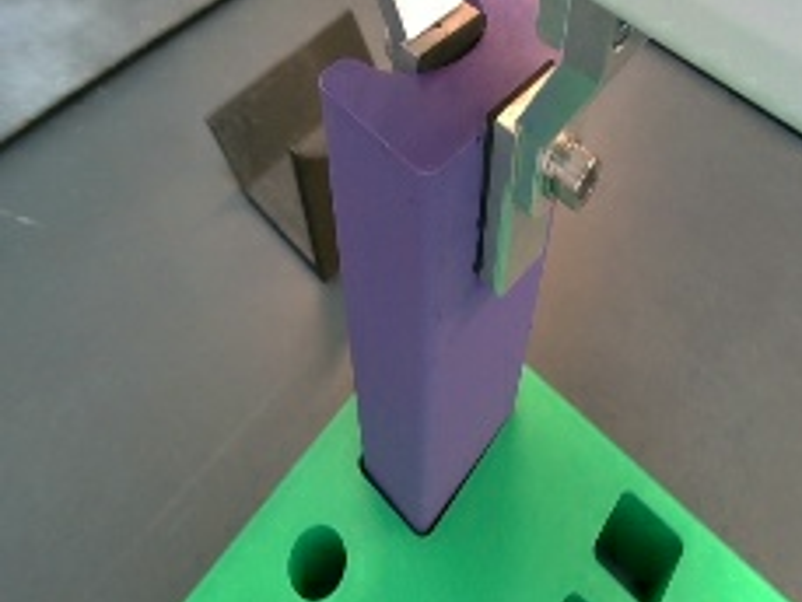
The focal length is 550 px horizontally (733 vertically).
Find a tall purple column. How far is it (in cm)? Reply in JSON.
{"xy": [436, 358], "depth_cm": 15.0}
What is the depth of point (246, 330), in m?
0.313
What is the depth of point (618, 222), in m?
0.348
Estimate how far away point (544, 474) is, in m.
0.222
